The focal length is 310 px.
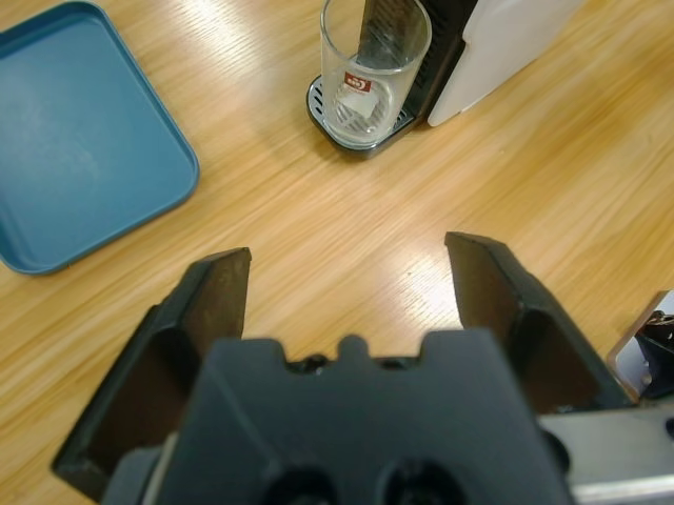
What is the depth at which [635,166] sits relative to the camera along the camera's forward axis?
332mm

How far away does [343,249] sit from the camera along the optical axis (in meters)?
0.279

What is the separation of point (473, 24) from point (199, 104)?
235 mm

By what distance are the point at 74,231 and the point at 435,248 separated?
0.309m

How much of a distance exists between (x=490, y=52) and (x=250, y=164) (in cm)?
21.4

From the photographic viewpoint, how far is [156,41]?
29.5cm

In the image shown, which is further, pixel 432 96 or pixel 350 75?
pixel 432 96

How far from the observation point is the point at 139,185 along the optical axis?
26.8 cm

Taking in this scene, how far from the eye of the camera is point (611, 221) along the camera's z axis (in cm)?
31.5

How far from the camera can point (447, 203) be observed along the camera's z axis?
0.299m

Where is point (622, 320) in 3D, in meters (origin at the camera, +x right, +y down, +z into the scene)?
(0.268, 0.046, 0.296)

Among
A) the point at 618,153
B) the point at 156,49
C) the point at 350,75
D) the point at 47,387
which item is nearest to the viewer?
the point at 350,75

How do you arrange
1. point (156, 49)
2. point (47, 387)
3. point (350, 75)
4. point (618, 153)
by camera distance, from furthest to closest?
point (618, 153) > point (156, 49) > point (47, 387) > point (350, 75)

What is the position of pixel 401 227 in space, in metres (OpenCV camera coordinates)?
(0.053, -0.042, 0.289)

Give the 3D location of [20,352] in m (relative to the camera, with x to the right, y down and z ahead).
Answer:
(-0.251, 0.062, 0.235)

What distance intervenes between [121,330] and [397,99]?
0.275 metres

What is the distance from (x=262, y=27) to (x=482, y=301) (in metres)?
0.354

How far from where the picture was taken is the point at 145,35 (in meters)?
0.295

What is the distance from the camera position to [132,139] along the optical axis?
0.900ft

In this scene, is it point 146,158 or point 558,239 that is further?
point 558,239

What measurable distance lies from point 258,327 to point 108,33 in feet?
1.035

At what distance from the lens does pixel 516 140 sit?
32.0 cm
